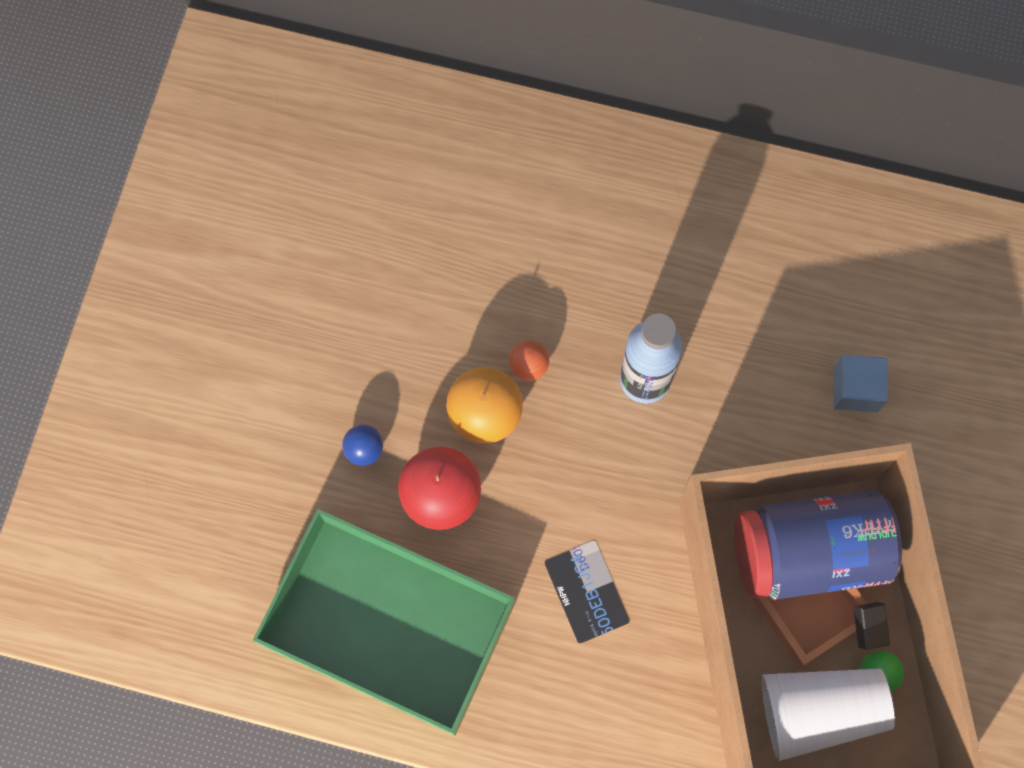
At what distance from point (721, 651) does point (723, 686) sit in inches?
1.55

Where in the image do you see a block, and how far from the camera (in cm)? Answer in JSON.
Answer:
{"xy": [860, 383], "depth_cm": 149.1}

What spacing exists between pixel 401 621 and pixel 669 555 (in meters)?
0.264

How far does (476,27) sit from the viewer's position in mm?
1568

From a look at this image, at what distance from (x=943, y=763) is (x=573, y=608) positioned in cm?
36.6

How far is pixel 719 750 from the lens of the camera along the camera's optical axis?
144.1 cm

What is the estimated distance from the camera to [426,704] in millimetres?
1451

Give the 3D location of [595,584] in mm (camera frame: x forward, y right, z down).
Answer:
(1483, 80, 191)

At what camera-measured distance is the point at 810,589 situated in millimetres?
1390

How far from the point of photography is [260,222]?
1.588 meters

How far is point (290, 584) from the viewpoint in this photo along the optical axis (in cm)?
146.8

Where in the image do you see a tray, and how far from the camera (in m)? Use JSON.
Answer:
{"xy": [385, 621], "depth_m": 1.472}

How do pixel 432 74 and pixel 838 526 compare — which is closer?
pixel 838 526

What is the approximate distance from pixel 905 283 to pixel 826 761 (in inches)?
18.92

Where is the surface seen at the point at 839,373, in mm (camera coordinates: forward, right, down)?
(1509, 318, -10)

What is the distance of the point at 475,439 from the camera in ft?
4.866

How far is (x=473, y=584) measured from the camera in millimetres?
1449

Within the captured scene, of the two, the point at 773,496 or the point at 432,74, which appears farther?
the point at 432,74
